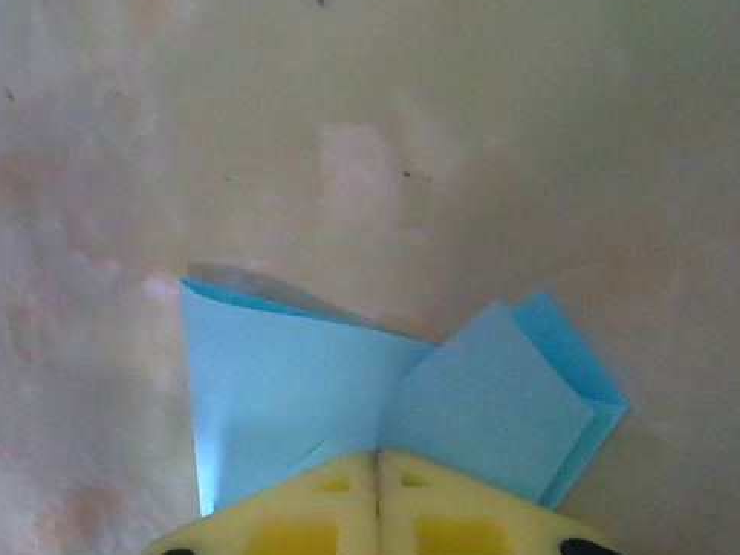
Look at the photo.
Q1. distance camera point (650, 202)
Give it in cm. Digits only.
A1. 6

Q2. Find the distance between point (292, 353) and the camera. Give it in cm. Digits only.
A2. 10

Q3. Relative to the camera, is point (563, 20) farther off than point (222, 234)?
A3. No

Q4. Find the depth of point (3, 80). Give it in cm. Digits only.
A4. 15

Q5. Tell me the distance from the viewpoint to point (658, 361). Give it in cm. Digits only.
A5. 7

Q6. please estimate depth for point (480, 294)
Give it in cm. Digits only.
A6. 8

